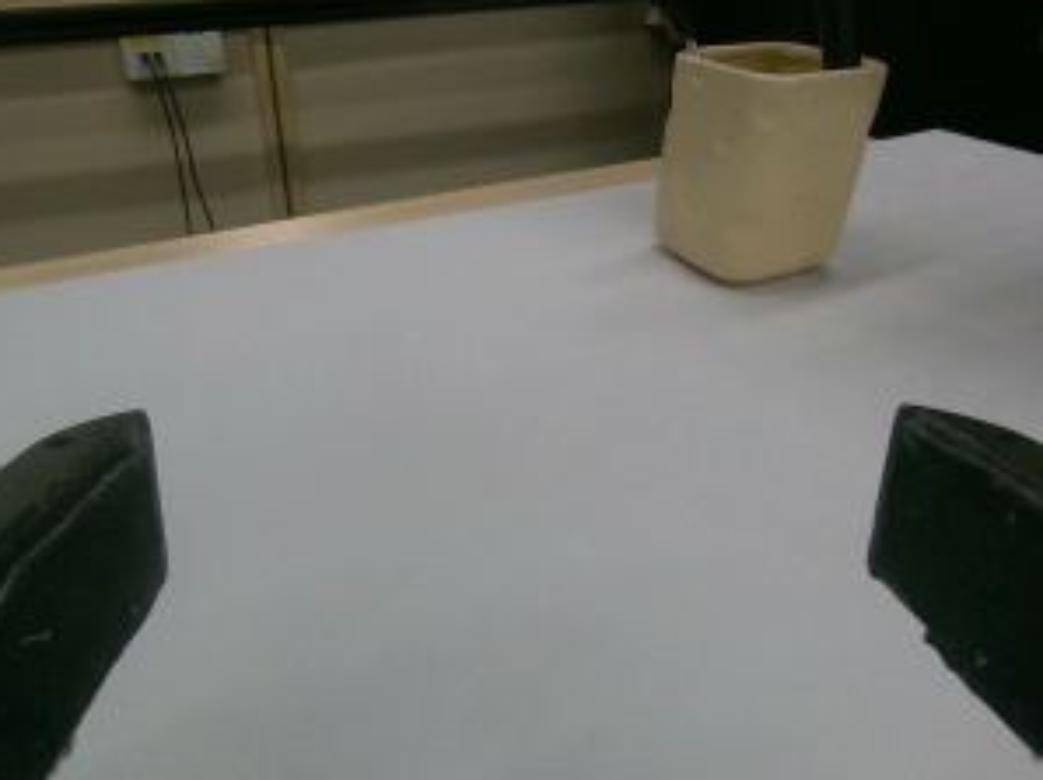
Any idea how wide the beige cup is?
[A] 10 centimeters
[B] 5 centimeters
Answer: [A] 10 centimeters
